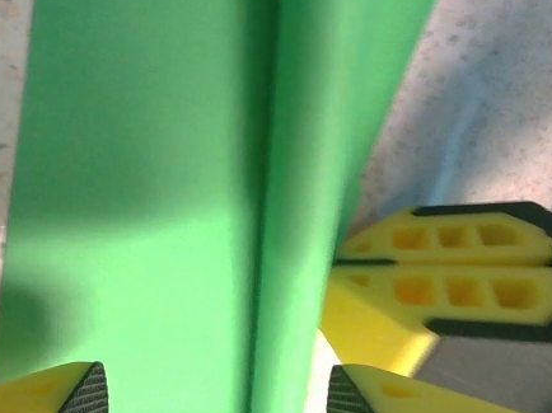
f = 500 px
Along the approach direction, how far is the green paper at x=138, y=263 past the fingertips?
approx. 18 mm
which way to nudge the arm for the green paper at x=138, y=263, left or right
left
